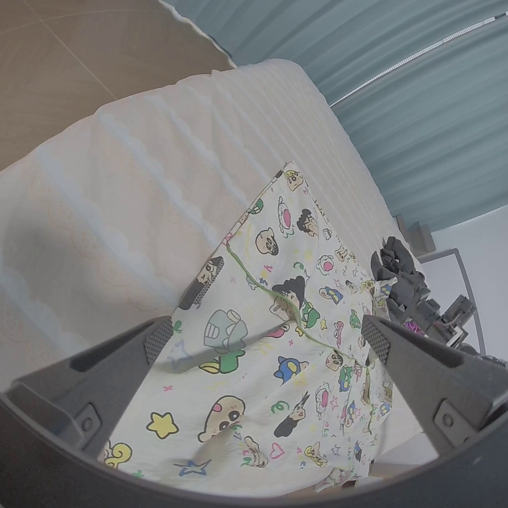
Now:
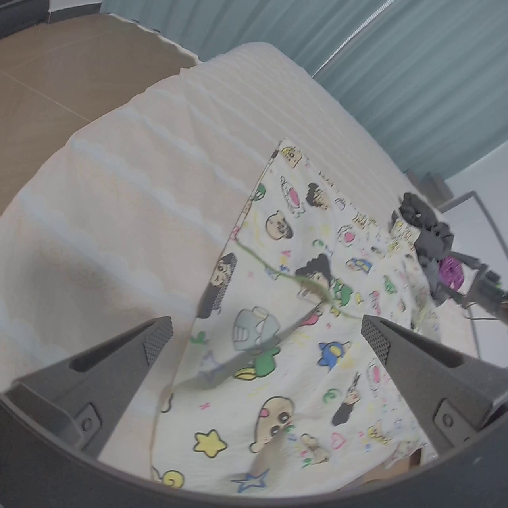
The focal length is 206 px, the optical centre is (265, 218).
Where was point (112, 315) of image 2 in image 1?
[103, 287]
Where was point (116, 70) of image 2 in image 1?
[149, 49]
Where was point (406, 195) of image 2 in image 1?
[390, 238]
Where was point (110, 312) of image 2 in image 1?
[102, 284]
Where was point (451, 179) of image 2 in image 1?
[437, 232]
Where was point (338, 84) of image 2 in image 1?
[353, 120]
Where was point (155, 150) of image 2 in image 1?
[174, 144]
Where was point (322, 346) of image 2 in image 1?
[281, 359]
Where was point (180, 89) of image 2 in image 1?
[209, 91]
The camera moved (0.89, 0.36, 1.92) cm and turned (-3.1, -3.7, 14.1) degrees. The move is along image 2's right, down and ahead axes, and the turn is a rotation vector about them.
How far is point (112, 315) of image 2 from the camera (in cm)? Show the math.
In image 1: (103, 287)
Lens distortion: too large to triangulate
Depth by eye: about 10.9 cm
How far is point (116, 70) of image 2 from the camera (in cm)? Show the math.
In image 1: (149, 49)
Lens distortion: too large to triangulate
Depth by eye: about 72.8 cm
